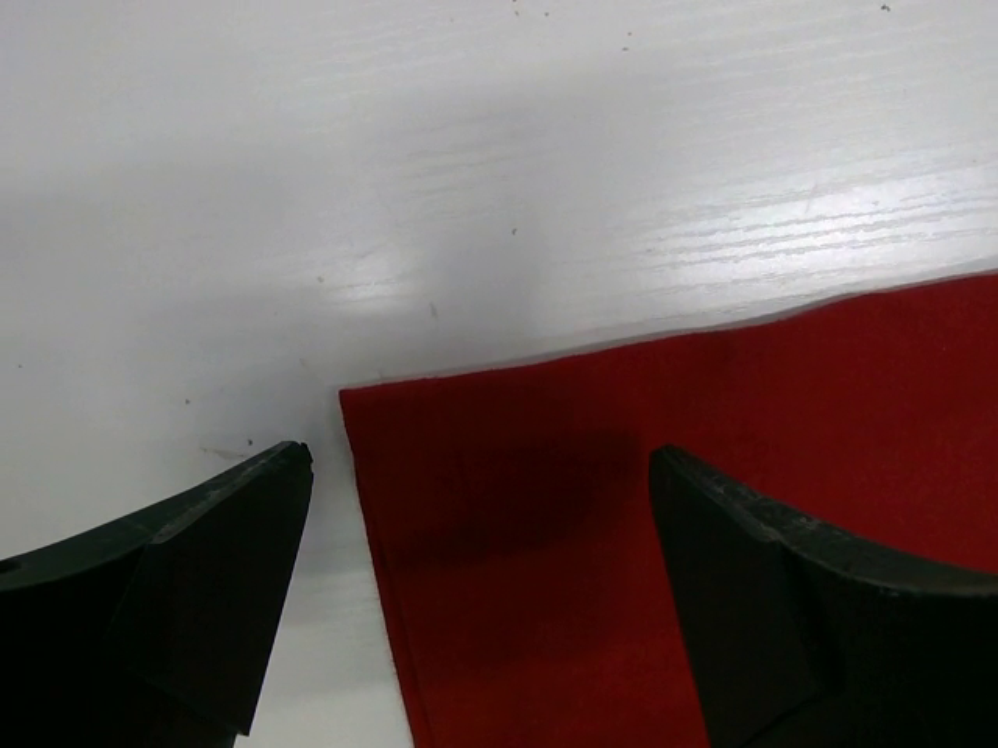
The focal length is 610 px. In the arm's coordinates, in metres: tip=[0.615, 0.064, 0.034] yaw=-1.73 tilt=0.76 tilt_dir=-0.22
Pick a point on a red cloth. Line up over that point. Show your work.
Red cloth: pixel (850, 409)
Going straight down, the gripper lands at: (478, 440)
Gap right in the image ≈ 0.098 m
Gap up in the image ≈ 0.008 m
Image right, in the arm's axes = (cos(yaw), sin(yaw)) = (cos(-1.73), sin(-1.73)) = (-0.159, -0.987)
Image up, in the arm's axes = (-sin(yaw), cos(yaw)) = (0.987, -0.159)
Move = gap right × image right + gap up × image up = 0.098 × (-0.159, -0.987) + 0.008 × (0.987, -0.159) = (-0.008, -0.098) m
New position = tip + move = (0.615, 0.064) + (-0.008, -0.098) = (0.607, -0.034) m
Distance to move = √((-0.008)² + (-0.098)²) = 0.098 m
Lined up before the move (within 0.02 m)? 0.098 ≥ 0.02, so no
